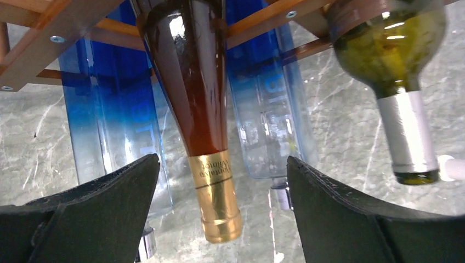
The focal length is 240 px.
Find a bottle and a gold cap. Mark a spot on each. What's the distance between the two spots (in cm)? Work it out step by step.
Bottle: at (386, 32), depth ≈ 16.2 cm
Gold cap: at (221, 220), depth ≈ 15.8 cm
Gap across the image ≈ 17.2 cm
Depth gap = 16.2 - 15.8 = 0.4 cm
Total distance = √(gap across the image² + depth gap²) = √(17.2² + 0.4²) = 17.2 cm
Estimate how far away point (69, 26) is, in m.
0.135
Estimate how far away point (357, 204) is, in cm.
7.6
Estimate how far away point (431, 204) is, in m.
0.346
